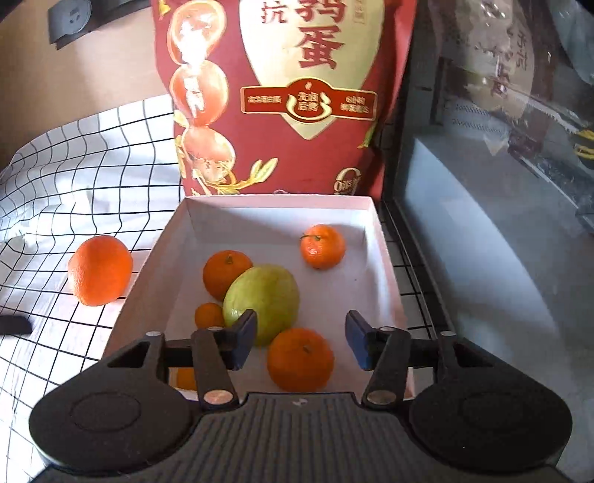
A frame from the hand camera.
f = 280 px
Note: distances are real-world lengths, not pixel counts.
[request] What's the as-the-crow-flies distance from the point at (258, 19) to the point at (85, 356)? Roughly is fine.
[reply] about 36 centimeters
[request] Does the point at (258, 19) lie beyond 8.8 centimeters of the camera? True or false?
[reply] true
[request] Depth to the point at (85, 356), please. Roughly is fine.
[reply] about 20 centimeters
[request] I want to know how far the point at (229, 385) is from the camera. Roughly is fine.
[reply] about 6 centimeters
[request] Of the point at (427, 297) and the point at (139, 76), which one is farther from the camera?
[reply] the point at (139, 76)
